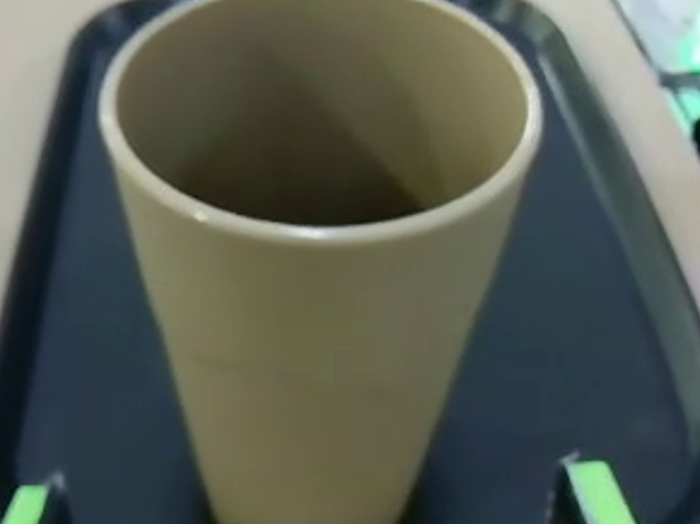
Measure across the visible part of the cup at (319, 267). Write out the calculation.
Real span ≈ 7.4 cm
Edges: (155, 313), (514, 214)
Span in the image = sqrt((514 - 155)^2 + (313 - 214)^2) = 372 px
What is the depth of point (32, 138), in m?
0.41
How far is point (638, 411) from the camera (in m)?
0.29
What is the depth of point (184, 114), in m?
0.20
